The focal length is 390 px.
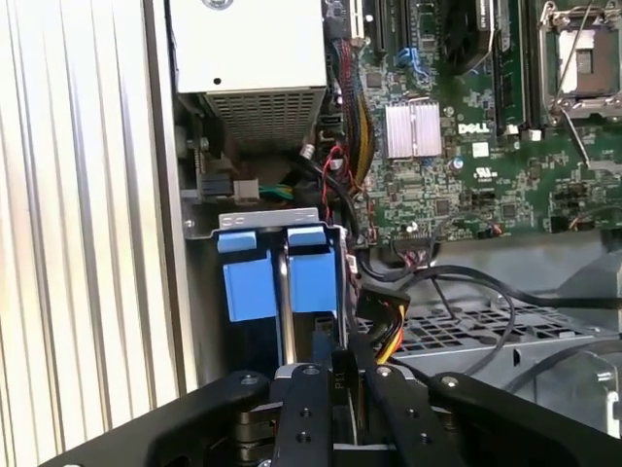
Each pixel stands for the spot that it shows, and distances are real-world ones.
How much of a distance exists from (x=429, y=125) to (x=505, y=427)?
260 millimetres

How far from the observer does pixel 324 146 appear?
0.304 meters

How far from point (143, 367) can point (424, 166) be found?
9.97 inches

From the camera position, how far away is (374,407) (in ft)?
0.330

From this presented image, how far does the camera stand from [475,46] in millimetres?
255

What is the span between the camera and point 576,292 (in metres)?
0.278

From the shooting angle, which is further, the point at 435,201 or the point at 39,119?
the point at 435,201

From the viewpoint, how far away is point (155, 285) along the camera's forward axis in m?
0.157

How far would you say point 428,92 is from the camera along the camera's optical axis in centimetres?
31.2

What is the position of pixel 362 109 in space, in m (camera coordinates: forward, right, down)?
(0.242, 0.032, -0.081)

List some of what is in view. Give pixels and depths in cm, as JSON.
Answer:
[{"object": "disk", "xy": [313, 282], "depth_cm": 17.6}]

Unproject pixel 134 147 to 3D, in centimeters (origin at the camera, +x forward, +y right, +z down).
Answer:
(15.4, -7.1, -3.7)

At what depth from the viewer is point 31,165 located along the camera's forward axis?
153mm

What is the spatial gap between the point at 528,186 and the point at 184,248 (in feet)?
0.968

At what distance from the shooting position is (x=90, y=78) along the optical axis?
0.499 feet

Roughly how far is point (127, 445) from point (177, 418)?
0.039ft

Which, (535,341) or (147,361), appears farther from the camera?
(535,341)

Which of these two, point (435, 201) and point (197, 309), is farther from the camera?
point (435, 201)
